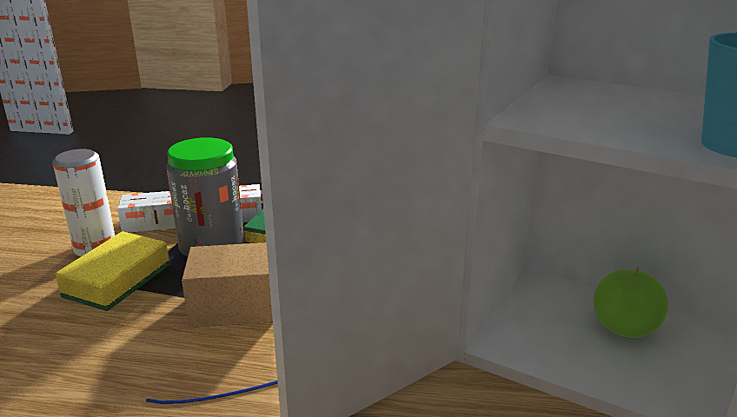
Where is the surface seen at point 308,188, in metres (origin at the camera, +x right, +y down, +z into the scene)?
(-0.042, -0.015, 0.461)

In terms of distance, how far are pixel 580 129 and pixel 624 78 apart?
156 millimetres

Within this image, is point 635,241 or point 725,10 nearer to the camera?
point 725,10

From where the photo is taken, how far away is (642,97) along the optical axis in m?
0.608

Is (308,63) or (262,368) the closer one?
(308,63)

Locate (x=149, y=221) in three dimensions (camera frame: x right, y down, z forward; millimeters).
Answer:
(-303, 19, 893)

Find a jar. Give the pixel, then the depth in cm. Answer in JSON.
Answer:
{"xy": [204, 193], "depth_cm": 78.0}

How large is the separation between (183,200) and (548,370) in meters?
0.462

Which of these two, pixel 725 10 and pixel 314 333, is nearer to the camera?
pixel 314 333

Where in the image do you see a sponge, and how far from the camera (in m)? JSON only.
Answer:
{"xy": [112, 270], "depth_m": 0.744}

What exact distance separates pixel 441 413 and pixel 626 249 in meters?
0.288

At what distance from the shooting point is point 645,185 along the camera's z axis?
2.215 ft

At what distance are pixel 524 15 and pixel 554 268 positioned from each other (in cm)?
32.6

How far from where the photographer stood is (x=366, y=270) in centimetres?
52.7

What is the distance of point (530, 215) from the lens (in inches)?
29.79

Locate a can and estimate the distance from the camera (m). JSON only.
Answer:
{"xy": [83, 199], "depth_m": 0.793}

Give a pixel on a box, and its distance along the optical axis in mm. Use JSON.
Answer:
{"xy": [227, 285], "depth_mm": 684}

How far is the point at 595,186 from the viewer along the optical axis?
0.703m

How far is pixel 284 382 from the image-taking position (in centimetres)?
52.0

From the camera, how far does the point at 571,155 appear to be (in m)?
0.511

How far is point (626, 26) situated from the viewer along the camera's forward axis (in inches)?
24.61
